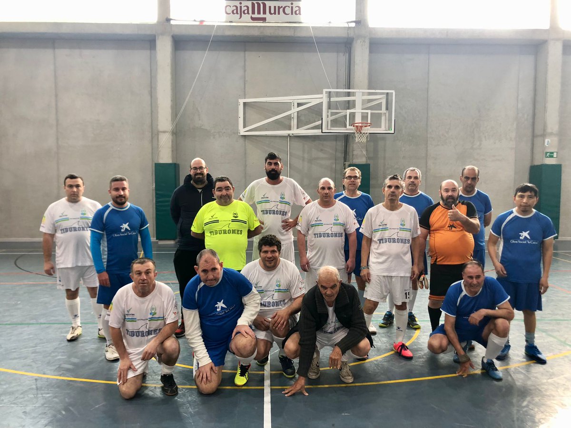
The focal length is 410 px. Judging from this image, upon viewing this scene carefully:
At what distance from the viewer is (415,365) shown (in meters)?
4.44

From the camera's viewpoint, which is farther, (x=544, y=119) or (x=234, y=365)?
(x=544, y=119)

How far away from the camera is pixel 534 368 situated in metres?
4.39

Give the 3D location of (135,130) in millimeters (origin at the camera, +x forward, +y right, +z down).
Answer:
(12008, -4389, -2442)

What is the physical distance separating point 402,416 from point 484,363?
4.54 ft

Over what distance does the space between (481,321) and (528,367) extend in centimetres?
82

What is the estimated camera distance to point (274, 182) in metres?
5.41

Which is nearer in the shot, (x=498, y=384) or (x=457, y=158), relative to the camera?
(x=498, y=384)

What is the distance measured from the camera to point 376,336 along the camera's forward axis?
5.30 m

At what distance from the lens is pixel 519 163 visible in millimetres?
12328

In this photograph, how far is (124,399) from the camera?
12.3ft

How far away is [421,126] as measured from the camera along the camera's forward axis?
1220cm

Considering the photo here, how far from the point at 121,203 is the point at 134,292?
124 centimetres

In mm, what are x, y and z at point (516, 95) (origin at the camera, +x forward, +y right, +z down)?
(12188, 6841, -3509)

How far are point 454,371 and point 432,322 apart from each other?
0.74 metres

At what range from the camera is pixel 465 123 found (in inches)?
481

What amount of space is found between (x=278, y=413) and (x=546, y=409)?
2334mm

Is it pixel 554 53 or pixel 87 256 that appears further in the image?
pixel 554 53

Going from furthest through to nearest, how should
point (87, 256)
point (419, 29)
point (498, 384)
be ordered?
point (419, 29) > point (87, 256) > point (498, 384)

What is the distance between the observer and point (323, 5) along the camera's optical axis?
11891 millimetres

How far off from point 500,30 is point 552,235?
31.3 ft

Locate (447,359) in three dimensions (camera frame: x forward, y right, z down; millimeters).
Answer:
(4602, 1815, 1629)

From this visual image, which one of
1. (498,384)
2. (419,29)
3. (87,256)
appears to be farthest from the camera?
(419,29)
